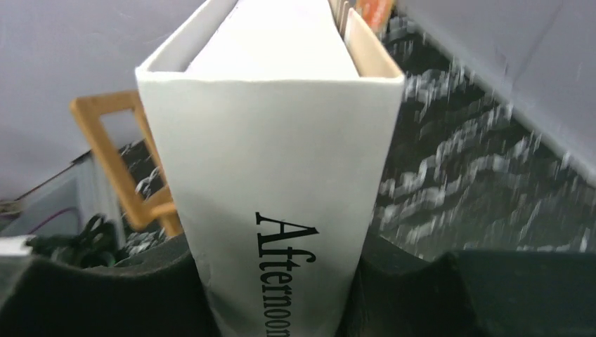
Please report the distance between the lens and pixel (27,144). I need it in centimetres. 63.1
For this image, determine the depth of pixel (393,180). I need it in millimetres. 486
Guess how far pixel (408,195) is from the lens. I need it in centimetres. 46.9
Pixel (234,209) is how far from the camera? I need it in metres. 0.063
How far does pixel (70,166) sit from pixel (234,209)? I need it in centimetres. 84.7
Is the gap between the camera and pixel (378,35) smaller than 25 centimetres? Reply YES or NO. NO.
